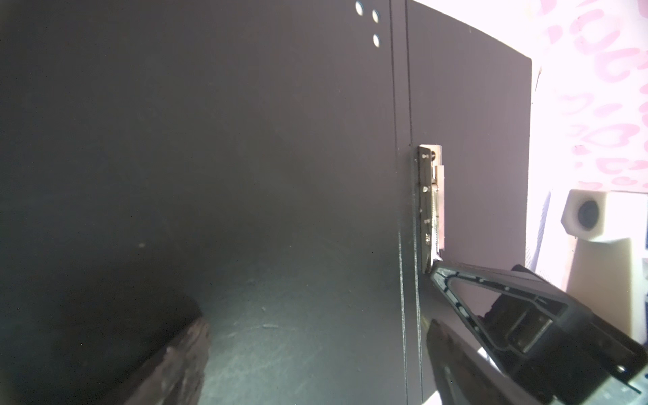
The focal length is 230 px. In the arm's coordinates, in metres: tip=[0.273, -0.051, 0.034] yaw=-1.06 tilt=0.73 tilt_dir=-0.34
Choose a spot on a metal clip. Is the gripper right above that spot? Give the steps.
Metal clip: pixel (430, 167)
Spot straight below the gripper: (284, 307)
Offset right in the image: about 0.127 m
Offset up in the image: about 0.075 m
Image right, in the arm's axes = (cos(yaw), sin(yaw)) = (cos(-1.06), sin(-1.06)) = (0.489, -0.872)
Image up, in the arm's axes = (-sin(yaw), cos(yaw)) = (0.872, 0.489)
Move = offset right * image right + offset up * image up = 0.127 * (0.489, -0.872) + 0.075 * (0.872, 0.489) = (0.128, -0.074) m
Target = tip + move = (0.273, -0.051) + (0.128, -0.074) = (0.401, -0.125) m
Length of the move = sqrt(0.128^2 + (-0.074)^2) = 0.148 m
Lined up (within 0.02 m)? 0.148 >= 0.02, so no
